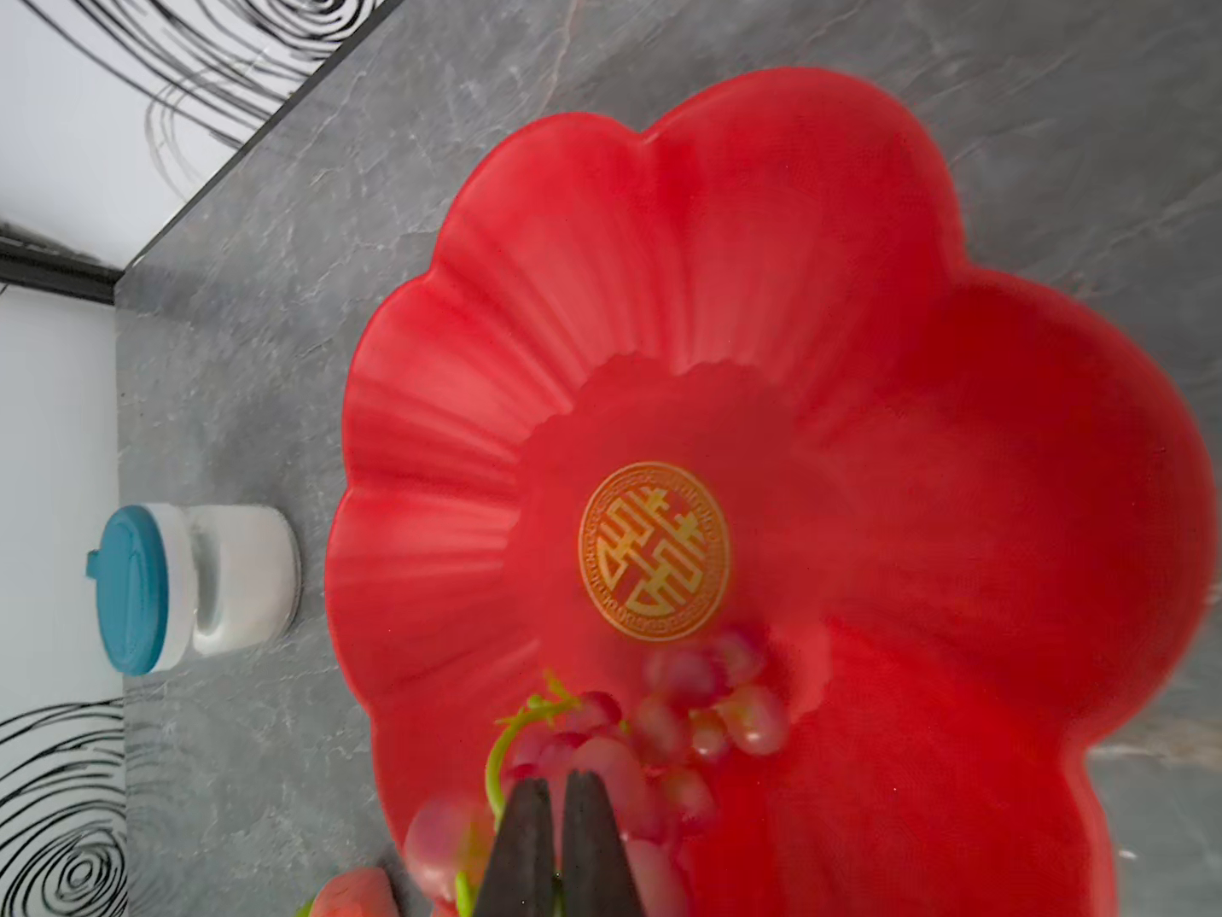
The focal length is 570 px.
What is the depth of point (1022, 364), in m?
0.11
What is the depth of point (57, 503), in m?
0.56
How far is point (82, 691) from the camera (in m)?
0.56
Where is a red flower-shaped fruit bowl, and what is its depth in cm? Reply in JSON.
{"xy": [701, 312], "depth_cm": 18.7}
